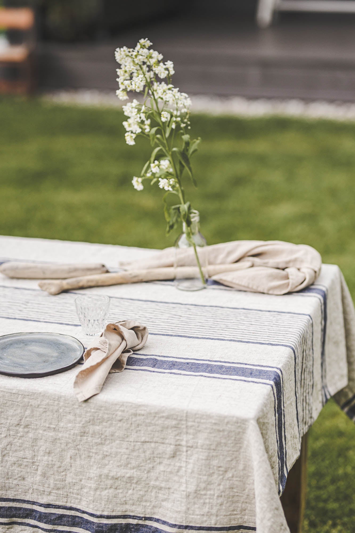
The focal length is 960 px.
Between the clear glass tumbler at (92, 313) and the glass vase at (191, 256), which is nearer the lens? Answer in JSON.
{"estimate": "clear glass tumbler"}
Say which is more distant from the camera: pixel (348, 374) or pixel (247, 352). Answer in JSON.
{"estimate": "pixel (348, 374)"}
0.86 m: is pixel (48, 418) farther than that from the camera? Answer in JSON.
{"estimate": true}
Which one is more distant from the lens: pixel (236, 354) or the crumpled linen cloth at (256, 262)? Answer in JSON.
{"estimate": "crumpled linen cloth at (256, 262)"}
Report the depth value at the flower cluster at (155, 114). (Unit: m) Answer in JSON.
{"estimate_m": 1.92}
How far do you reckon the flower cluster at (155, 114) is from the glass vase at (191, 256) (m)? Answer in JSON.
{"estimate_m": 0.36}
